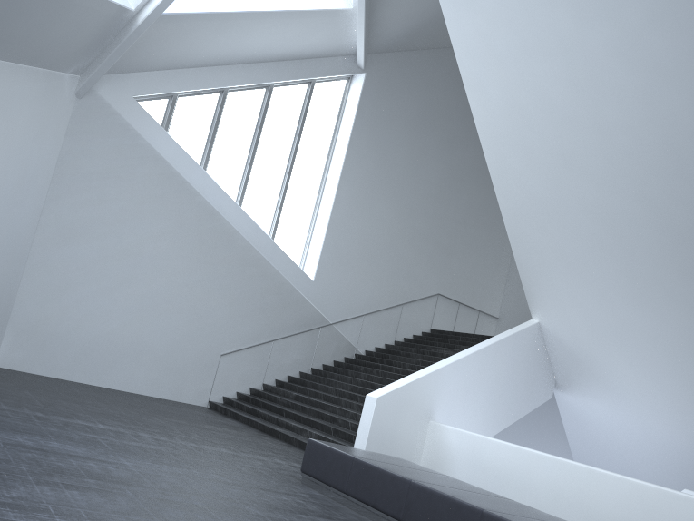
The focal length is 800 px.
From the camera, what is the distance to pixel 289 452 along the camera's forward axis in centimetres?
1360

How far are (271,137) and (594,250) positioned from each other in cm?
929

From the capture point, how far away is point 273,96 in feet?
67.1

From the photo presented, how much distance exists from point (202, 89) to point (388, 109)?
6.30 meters

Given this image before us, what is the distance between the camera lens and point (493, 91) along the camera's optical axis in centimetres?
1396

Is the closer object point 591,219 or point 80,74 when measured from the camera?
point 591,219

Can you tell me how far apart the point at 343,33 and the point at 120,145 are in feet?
21.2

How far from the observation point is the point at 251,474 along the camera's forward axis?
9885 millimetres

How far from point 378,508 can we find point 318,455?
1.52 metres

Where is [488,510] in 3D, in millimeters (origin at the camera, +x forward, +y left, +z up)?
(7446, -1290, -2284)

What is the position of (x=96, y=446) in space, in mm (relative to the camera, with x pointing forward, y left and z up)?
(8894, 2805, -2079)

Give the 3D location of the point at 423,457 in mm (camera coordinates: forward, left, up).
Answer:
(14435, -1351, -3496)

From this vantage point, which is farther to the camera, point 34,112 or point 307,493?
point 34,112

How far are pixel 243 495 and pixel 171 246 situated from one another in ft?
34.1

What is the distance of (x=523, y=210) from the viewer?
51.0 ft

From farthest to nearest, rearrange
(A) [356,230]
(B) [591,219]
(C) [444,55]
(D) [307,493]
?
(C) [444,55] → (A) [356,230] → (B) [591,219] → (D) [307,493]

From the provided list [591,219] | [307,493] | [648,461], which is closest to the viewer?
[307,493]

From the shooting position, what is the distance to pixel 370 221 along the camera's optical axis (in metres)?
22.4

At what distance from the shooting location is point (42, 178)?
15.3 m

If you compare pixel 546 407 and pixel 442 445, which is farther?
pixel 546 407

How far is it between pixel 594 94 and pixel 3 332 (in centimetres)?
1142

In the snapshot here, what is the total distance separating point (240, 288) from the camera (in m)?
19.3

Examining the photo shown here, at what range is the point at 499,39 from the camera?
12.9m
